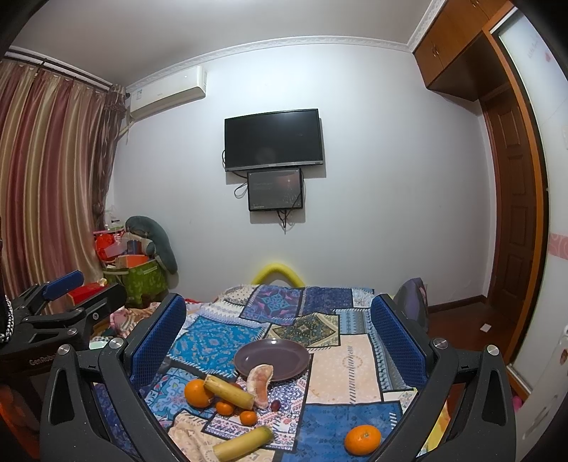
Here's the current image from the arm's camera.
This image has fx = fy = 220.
Tell me if point (268, 400) is farther away than point (250, 321). (Y/N)
Answer: N.
Of point (108, 222) and point (209, 327), which is a longer way from the camera?
Answer: Point (108, 222).
How distant is point (385, 95) from point (250, 321)?
Answer: ~1.86 m.
